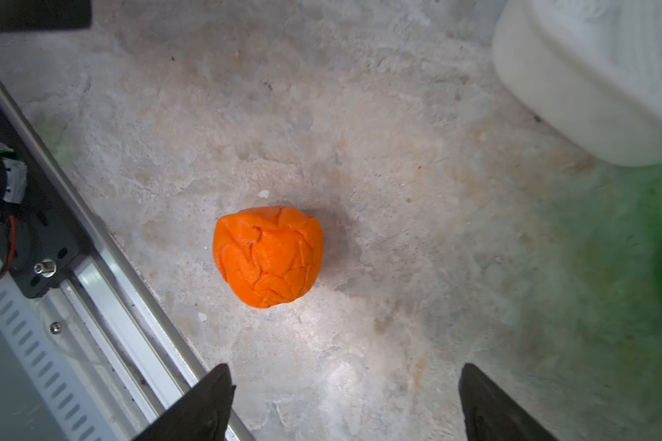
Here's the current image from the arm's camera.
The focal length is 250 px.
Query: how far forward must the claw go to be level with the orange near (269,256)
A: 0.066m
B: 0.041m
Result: A
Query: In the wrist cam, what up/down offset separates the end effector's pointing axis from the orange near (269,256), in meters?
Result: 0.009m up
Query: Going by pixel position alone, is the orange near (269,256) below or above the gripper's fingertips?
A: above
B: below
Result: A
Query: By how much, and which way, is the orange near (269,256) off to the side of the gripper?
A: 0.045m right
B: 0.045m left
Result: B
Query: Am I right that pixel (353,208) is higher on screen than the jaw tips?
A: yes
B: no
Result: A
